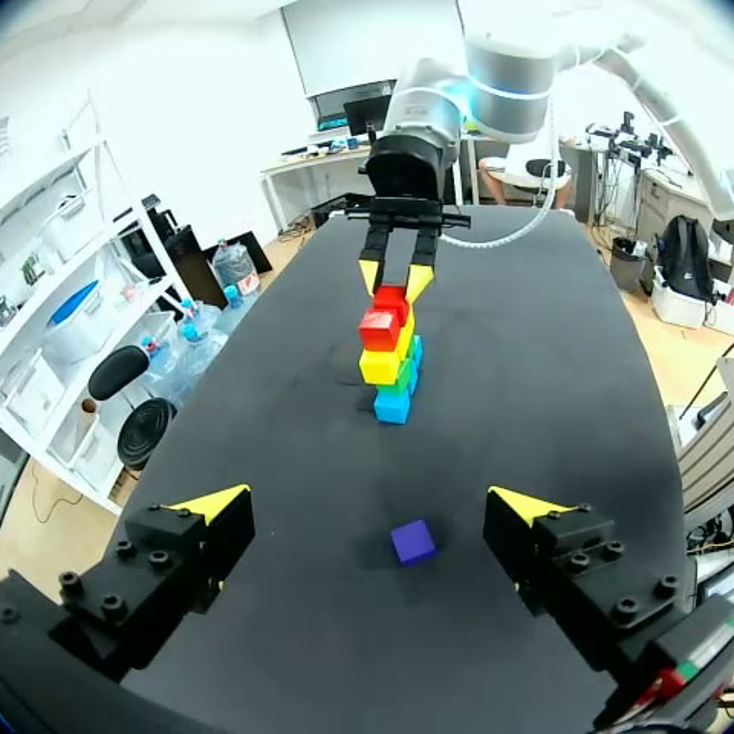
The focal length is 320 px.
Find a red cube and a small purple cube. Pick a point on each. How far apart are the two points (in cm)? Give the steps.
Red cube: pixel (379, 321), depth ≈ 29.6 cm
Small purple cube: pixel (410, 539), depth ≈ 24.1 cm
Gap in the image plane ≈ 18.7 cm
Depth gap = 29.6 − 24.1 = 5.5 cm
Total distance = √(gap in the image plane² + depth gap²) = √(18.7² + 5.5²) = 19.5 cm
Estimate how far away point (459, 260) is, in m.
0.563
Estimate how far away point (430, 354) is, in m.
0.418
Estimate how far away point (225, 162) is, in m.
2.097
